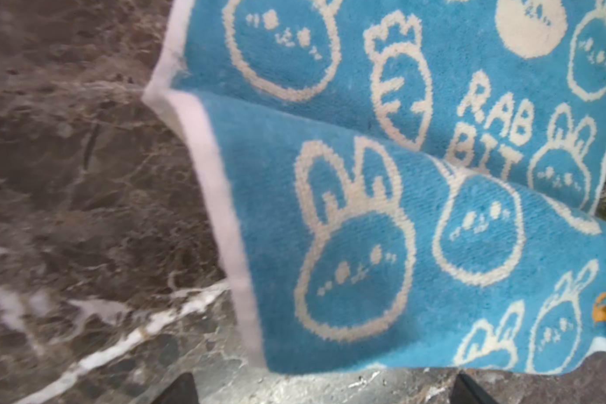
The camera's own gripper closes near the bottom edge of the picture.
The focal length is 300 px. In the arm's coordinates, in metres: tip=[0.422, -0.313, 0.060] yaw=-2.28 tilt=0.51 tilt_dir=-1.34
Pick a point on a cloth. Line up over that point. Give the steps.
Cloth: pixel (389, 108)
Going straight down, the gripper lands at: (285, 330)
Error right in the picture ≈ 0.050 m
Error up in the picture ≈ 0.100 m
Picture right, in the arm's axes = (cos(yaw), sin(yaw)) = (cos(-2.28), sin(-2.28)) = (-0.651, -0.759)
Picture up, in the arm's axes = (-sin(yaw), cos(yaw)) = (0.759, -0.651)
Move = error right * picture right + error up * picture up = 0.050 * (-0.651, -0.759) + 0.100 * (0.759, -0.651) = (0.043, -0.103) m
Goal = tip + move = (0.422, -0.313) + (0.043, -0.103) = (0.465, -0.416) m
Distance to move = sqrt(0.043^2 + (-0.103)^2) = 0.112 m
Lined up to begin with (within 0.02 m)? 0.112 >= 0.02, so no
